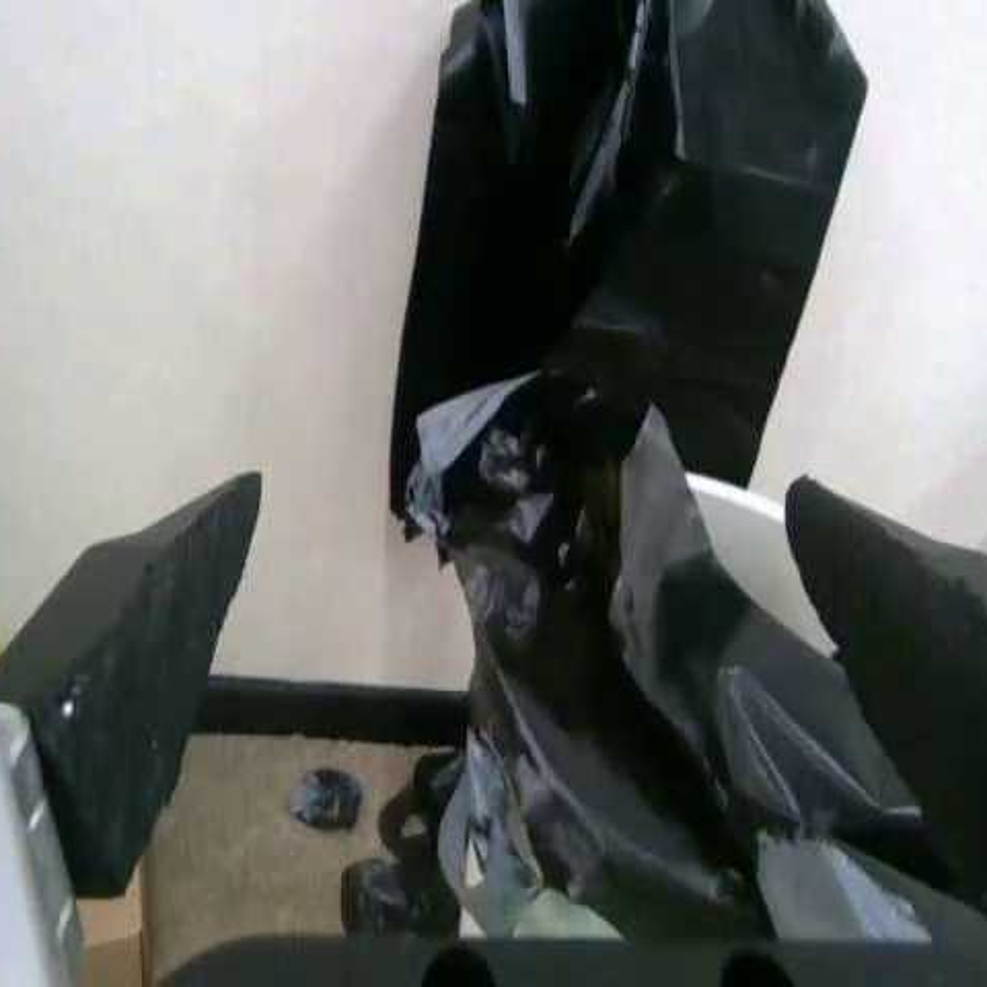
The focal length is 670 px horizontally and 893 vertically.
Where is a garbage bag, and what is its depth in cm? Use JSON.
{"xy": [679, 247], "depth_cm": 49.3}
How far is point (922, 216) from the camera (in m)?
0.56
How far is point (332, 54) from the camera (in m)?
0.45
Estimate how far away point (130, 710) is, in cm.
8.2
